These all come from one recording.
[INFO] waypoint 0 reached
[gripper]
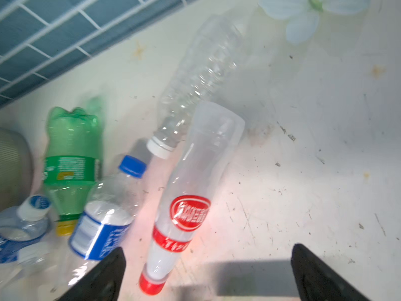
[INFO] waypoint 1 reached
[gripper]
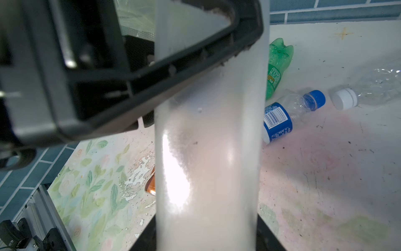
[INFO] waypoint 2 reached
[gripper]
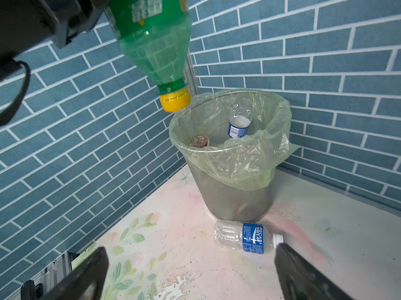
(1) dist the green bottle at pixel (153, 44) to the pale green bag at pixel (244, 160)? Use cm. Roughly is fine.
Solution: 23 cm
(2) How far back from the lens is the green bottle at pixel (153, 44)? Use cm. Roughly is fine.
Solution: 13 cm
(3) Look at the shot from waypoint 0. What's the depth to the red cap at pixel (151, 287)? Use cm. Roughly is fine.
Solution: 18 cm
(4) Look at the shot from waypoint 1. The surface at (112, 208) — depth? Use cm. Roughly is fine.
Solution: 35 cm
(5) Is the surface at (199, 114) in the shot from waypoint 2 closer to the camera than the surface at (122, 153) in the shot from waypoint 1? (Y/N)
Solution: N
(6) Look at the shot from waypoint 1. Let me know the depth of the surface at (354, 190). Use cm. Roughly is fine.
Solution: 21 cm
